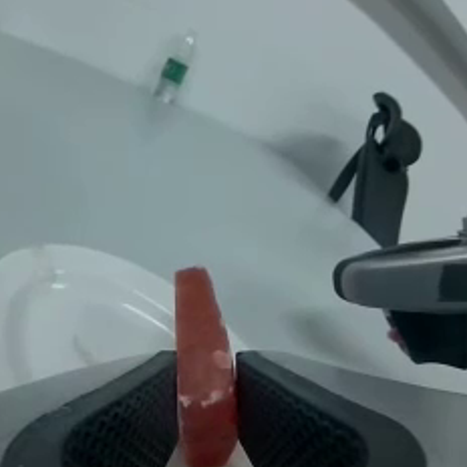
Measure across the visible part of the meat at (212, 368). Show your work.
Real span ≈ 1.8 cm
Endpoints: (178, 369), (233, 368)
Apparent span = sqrt((233 - 178)^2 + (369 - 368)^2) = 55 px
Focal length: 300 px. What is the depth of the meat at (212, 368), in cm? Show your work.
Distance = focal length * real span / apparent span = 300 * 1.8 / 55 = 9.8 cm
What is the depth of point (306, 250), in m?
0.376
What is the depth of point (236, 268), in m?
0.262
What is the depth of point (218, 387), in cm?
9.3
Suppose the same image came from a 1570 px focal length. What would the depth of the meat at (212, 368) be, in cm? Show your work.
Distance = focal length * real span / apparent span = 1570 * 1.8 / 55 = 51.4 cm
